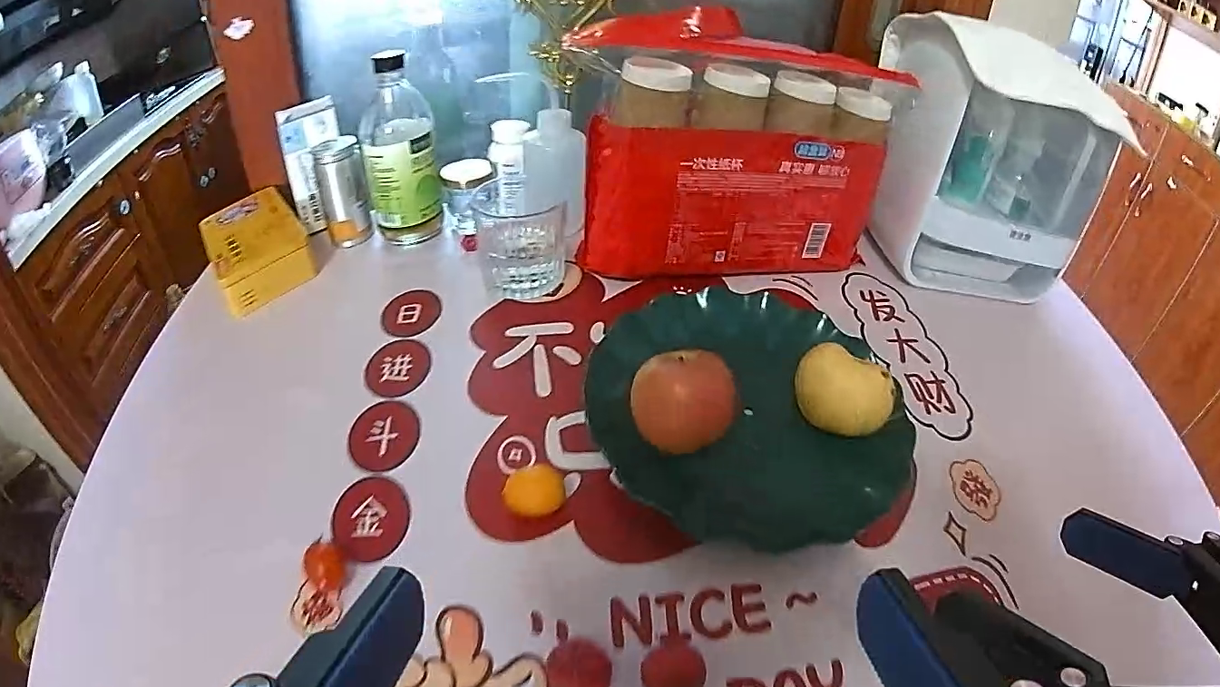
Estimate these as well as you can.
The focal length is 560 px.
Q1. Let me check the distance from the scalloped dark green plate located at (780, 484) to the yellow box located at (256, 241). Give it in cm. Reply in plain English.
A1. The vector from the scalloped dark green plate located at (780, 484) to the yellow box located at (256, 241) has a length of 52.1 cm.

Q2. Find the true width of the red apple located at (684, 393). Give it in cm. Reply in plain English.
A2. The width of the red apple located at (684, 393) is 6.6 cm.

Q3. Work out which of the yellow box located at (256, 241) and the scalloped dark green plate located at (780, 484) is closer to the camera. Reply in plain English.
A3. The nearer to the camera, of the yellow box located at (256, 241) and the scalloped dark green plate located at (780, 484), is the scalloped dark green plate.

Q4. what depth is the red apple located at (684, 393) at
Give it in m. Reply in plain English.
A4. From the viewpoint of this photo, the red apple located at (684, 393) is 0.337 m away.

